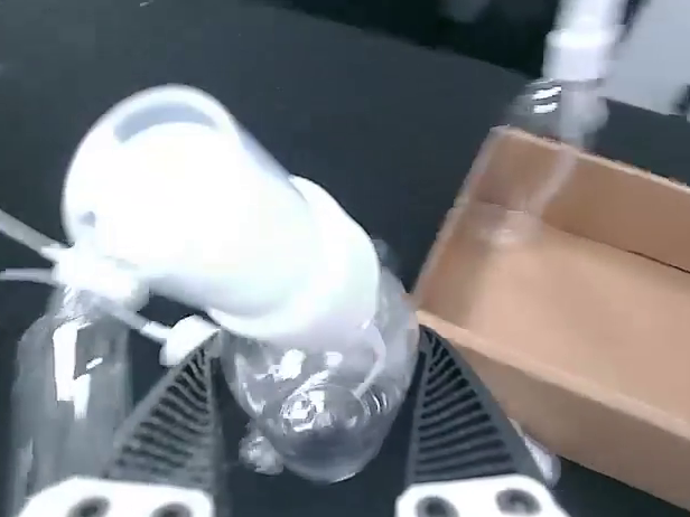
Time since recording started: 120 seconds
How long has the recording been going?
It has been going for 120 seconds.
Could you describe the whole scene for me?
A robot gripper with two dark, ribbed fingers is positioned around a clear bottle with a large white top, above a dark surface. An open brown box sits to the right, with another clear, white-topped bottle by its far corner. A further clear bottle with a white top stands on the left, and the image is somewhat blurry.
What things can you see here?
I can see clear bottles with white tops, an open brown box, a dark surface and two ribbed gripper fingers.
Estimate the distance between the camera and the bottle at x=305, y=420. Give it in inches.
4.2
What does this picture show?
It shows a gripper's view of a clear, white-topped bottle between its fingers, with an open brown box and other clear bottles nearby.
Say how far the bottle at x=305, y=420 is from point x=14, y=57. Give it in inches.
15.2
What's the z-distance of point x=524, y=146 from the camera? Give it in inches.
10.8
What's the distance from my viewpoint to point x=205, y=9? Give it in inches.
16.3
